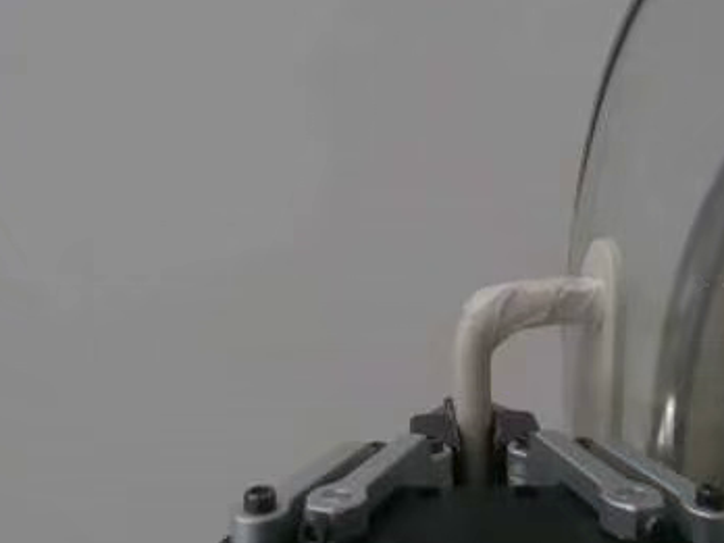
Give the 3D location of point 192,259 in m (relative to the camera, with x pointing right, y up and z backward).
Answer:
(-0.119, 0.009, -0.501)

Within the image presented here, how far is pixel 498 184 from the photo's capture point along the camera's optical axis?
19.28 inches

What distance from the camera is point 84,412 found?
49.9cm

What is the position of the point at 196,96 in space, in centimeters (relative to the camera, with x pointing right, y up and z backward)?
(-11.9, 12.7, -51.0)

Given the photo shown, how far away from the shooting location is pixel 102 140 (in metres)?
0.511

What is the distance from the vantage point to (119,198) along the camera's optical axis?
1.663 ft

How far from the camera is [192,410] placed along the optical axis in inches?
19.49

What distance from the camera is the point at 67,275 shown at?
0.505m

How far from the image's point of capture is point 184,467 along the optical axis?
19.41 inches

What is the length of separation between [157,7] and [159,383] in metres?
0.274

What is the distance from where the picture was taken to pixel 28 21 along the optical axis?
0.523 meters

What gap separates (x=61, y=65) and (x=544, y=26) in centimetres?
35.5

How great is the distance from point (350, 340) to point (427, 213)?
10.6 cm

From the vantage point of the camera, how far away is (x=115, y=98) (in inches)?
20.19

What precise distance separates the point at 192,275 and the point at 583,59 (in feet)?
1.068

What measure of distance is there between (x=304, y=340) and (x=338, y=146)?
14.1 cm

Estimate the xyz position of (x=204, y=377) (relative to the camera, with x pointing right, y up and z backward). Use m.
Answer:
(-0.109, -0.074, -0.496)

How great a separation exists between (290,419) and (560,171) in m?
0.262
